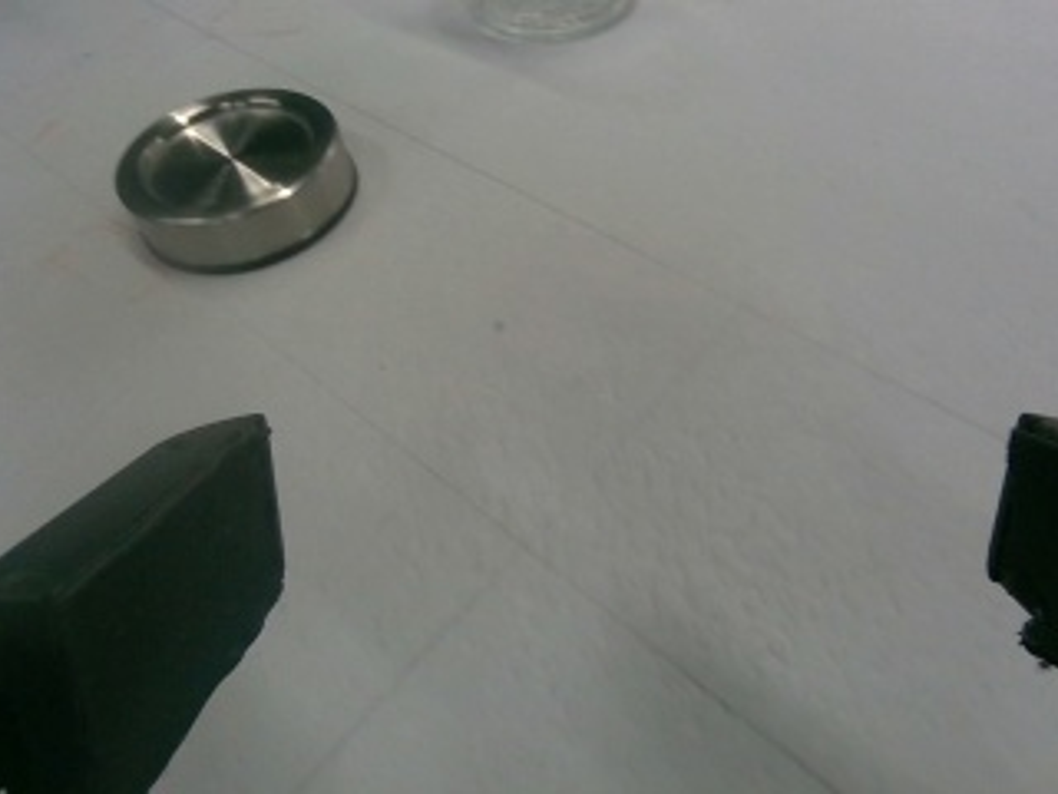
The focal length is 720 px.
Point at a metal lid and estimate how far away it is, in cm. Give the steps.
Pixel: (236, 176)
Edge pixels: (138, 224), (337, 135)
Span in pixels = sqrt((337 - 138)^2 + (224 - 135)^2) = 218 px
Real span: about 6.6 cm
Distance = focal length * real span / span in pixels = 720 * 6.6 / 218 = 21.8 cm
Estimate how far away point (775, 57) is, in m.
0.28
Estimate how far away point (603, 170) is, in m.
0.25
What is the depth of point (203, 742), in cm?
14.6
